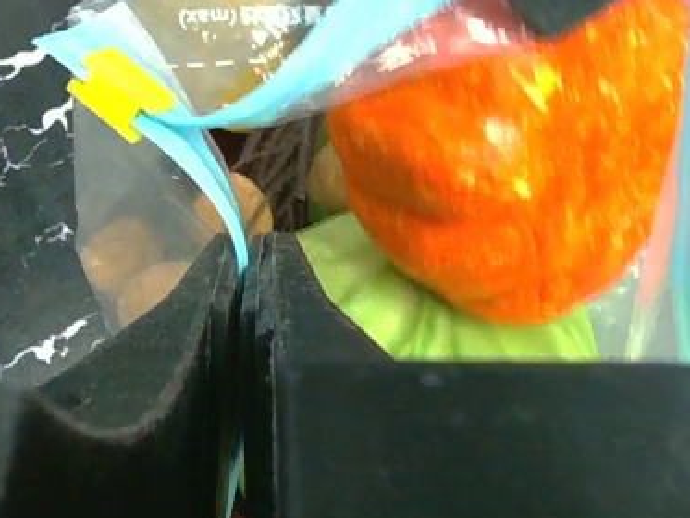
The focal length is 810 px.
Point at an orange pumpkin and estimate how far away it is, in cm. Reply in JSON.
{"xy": [505, 154], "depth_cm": 12.8}
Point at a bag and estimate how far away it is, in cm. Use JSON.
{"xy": [332, 15], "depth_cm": 13.0}
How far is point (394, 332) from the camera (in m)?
0.152
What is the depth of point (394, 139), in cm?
13.4
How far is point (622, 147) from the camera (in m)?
0.134
